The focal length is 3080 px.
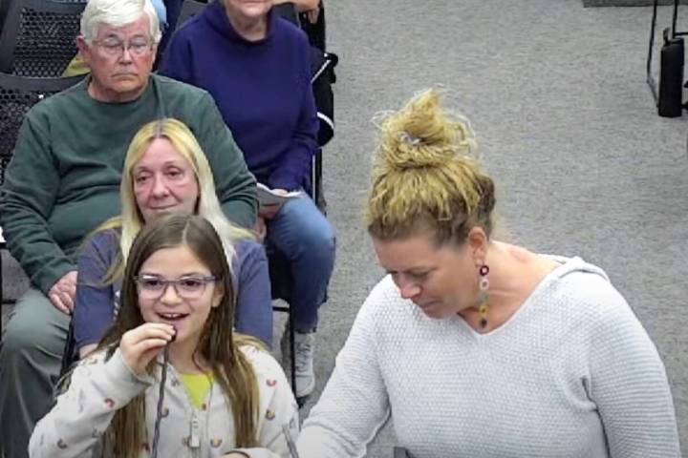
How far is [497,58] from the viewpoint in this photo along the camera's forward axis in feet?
46.4

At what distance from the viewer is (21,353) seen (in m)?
6.86

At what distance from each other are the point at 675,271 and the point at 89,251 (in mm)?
3737

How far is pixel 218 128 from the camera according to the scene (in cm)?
722

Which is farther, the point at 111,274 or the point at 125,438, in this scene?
the point at 111,274

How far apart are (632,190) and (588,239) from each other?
0.89 metres

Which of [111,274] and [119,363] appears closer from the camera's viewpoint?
[119,363]

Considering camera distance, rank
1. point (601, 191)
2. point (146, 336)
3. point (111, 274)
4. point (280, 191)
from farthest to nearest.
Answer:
point (601, 191) > point (280, 191) > point (111, 274) > point (146, 336)

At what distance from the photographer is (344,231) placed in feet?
34.2

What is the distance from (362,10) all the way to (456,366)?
36.5ft

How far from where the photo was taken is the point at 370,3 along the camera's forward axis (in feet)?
53.5

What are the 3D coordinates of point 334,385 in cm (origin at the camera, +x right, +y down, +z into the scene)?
(-2, 26, 519)

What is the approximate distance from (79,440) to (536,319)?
767 millimetres

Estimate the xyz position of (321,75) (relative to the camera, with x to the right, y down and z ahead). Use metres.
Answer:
(-0.06, -0.44, 8.90)

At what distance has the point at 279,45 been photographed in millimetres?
8070

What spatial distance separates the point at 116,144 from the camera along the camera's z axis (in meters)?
7.23

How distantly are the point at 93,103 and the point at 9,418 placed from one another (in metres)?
0.79

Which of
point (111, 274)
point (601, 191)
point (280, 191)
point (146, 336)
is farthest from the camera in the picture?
point (601, 191)

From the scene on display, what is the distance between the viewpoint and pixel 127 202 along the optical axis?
247 inches

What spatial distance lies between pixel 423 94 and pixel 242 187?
7.58 feet

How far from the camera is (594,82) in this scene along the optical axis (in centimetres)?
1330

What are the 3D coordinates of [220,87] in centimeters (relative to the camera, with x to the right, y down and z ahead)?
(-32, -37, 799)

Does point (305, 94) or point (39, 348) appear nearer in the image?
point (39, 348)
